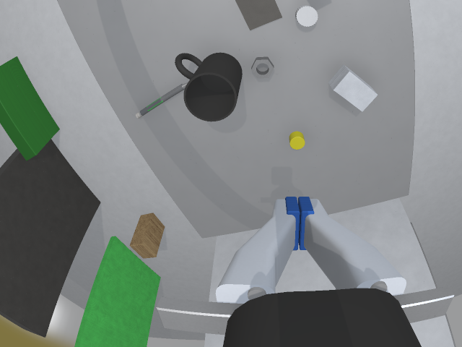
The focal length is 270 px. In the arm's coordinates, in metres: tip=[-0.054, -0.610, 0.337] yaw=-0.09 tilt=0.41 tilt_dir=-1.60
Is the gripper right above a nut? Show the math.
Nut: pixel (260, 73)
Going straight down, the gripper lands at: (274, 50)
Gap right in the picture: about -0.025 m
Gap up in the picture: about -0.037 m
Picture right, in the arm's axes = (cos(yaw), sin(yaw)) = (cos(-0.09), sin(-0.09)) = (0.996, -0.090)
Picture up, in the arm's axes = (-sin(yaw), cos(yaw)) = (0.090, 0.996)
Move = gap right * picture right + gap up * picture up = -0.025 * (0.996, -0.090) + (-0.037) * (0.090, 0.996) = (-0.028, -0.035) m
Target = tip + move = (-0.054, -0.610) + (-0.028, -0.035) = (-0.082, -0.645) m
Length of the move = sqrt((-0.028)^2 + (-0.035)^2) = 0.045 m
Lined up (within 0.02 m)? 0.045 >= 0.02, so no
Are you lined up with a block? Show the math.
Block: pixel (352, 88)
Going straight down, the gripper lands at: (274, 50)
Gap right in the picture: about 0.125 m
Gap up in the picture: about -0.052 m
Picture right, in the arm's axes = (cos(yaw), sin(yaw)) = (cos(-0.09), sin(-0.09)) = (0.996, -0.090)
Picture up, in the arm's axes = (-sin(yaw), cos(yaw)) = (0.090, 0.996)
Move = gap right * picture right + gap up * picture up = 0.125 * (0.996, -0.090) + (-0.052) * (0.090, 0.996) = (0.120, -0.063) m
Target = tip + move = (-0.054, -0.610) + (0.120, -0.063) = (0.066, -0.673) m
Length of the move = sqrt(0.120^2 + (-0.063)^2) = 0.136 m
Lined up (within 0.02 m)? 0.136 >= 0.02, so no
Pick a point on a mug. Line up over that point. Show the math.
Mug: pixel (210, 89)
Going straight down, the gripper lands at: (274, 50)
Gap right in the picture: about -0.113 m
Gap up in the picture: about -0.064 m
Picture right, in the arm's axes = (cos(yaw), sin(yaw)) = (cos(-0.09), sin(-0.09)) = (0.996, -0.090)
Picture up, in the arm's axes = (-sin(yaw), cos(yaw)) = (0.090, 0.996)
Move = gap right * picture right + gap up * picture up = -0.113 * (0.996, -0.090) + (-0.064) * (0.090, 0.996) = (-0.118, -0.054) m
Target = tip + move = (-0.054, -0.610) + (-0.118, -0.054) = (-0.172, -0.664) m
Length of the move = sqrt((-0.118)^2 + (-0.054)^2) = 0.130 m
Lined up to begin with (within 0.02 m)? 0.130 >= 0.02, so no
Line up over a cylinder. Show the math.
Cylinder: pixel (297, 140)
Going straight down, the gripper lands at: (274, 50)
Gap right in the picture: about 0.039 m
Gap up in the picture: about -0.166 m
Picture right, in the arm's axes = (cos(yaw), sin(yaw)) = (cos(-0.09), sin(-0.09)) = (0.996, -0.090)
Picture up, in the arm's axes = (-sin(yaw), cos(yaw)) = (0.090, 0.996)
Move = gap right * picture right + gap up * picture up = 0.039 * (0.996, -0.090) + (-0.166) * (0.090, 0.996) = (0.024, -0.169) m
Target = tip + move = (-0.054, -0.610) + (0.024, -0.169) = (-0.030, -0.779) m
Length of the move = sqrt(0.024^2 + (-0.169)^2) = 0.171 m
Lined up to begin with (within 0.02 m)? 0.171 >= 0.02, so no
